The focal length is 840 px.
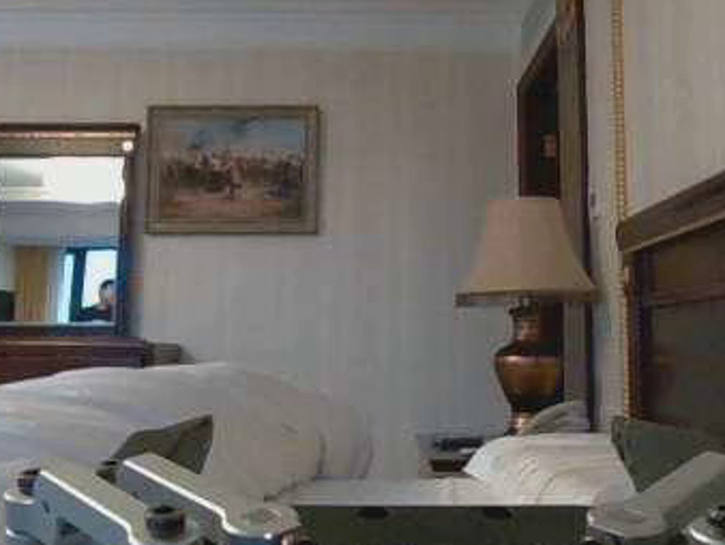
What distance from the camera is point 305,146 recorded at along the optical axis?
3.86 m

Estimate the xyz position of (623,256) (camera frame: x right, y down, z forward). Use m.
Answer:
(0.639, -0.040, 2.047)

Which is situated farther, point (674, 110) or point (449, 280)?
point (449, 280)

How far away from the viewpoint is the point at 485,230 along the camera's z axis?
2.57m

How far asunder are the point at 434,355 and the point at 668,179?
6.475ft

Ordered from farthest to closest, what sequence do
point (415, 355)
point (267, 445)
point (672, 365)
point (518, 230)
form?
point (415, 355)
point (518, 230)
point (672, 365)
point (267, 445)

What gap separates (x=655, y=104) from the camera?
79.58 inches

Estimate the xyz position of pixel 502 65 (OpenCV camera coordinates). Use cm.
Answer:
(66.1, -97.5, 390.2)

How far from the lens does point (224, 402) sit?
1.45 m

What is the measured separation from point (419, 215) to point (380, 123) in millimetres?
468

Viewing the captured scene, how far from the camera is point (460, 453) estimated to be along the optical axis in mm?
2136

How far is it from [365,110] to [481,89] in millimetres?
552

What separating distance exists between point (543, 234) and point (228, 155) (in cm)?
186.9

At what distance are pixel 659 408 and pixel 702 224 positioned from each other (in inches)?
20.03

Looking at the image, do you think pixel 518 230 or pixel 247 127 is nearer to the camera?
pixel 518 230

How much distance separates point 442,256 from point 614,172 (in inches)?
61.50

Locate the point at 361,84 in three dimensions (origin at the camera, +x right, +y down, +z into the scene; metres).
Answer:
(-0.004, -0.879, 3.892)

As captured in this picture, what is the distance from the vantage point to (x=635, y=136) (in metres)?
2.18

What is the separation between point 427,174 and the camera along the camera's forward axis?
3.86 meters

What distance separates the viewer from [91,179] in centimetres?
382.6

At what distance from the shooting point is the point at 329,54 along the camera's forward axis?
3.90m

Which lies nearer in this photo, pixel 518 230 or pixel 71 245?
pixel 518 230

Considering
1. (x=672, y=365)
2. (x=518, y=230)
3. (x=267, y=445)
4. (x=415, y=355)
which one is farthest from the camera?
(x=415, y=355)
